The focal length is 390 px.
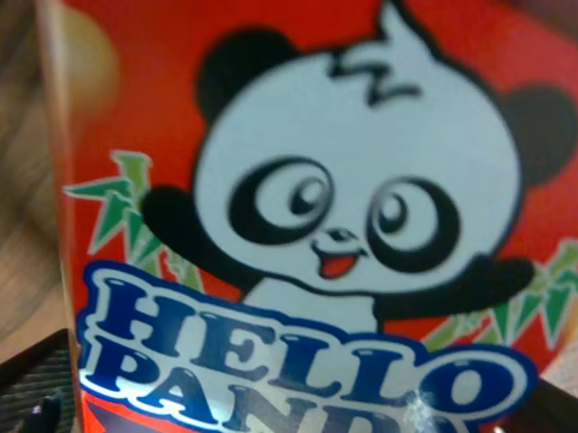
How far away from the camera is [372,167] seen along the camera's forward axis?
54 mm

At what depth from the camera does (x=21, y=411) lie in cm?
6.7

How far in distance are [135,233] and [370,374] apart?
0.142 feet

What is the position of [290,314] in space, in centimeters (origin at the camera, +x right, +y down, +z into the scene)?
(0.0, 1.5, 6.1)

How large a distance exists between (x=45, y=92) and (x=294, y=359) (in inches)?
2.73

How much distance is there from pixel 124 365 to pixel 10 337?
2.68 inches

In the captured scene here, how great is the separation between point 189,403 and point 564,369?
0.335 ft

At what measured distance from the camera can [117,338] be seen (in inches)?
2.55

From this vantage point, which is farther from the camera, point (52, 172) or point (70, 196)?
point (52, 172)

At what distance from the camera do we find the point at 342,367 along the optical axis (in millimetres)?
64

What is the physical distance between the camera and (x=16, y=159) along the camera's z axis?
79mm

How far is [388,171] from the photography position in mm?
54

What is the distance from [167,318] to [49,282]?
0.055 m

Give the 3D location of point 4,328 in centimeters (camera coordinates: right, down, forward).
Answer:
(-8.4, 3.3, 10.6)

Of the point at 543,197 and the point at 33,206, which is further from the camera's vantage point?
the point at 33,206

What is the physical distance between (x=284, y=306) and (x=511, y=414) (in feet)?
0.139

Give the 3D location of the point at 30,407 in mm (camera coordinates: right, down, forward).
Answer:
(-49, 37, 70)

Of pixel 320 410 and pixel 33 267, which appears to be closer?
pixel 320 410

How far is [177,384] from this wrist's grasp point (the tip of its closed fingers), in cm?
2.9

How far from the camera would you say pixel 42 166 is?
0.080 meters

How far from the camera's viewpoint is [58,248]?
0.300ft

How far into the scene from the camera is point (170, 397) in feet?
0.226

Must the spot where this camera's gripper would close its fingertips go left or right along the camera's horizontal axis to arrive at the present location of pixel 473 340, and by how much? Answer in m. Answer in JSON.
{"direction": "right", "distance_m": 0.038}

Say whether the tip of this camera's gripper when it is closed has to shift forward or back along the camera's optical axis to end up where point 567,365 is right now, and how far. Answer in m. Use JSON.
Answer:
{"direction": "forward", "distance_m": 0.018}

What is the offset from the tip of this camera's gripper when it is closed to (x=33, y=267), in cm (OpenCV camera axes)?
(-5.6, -2.1, 0.0)
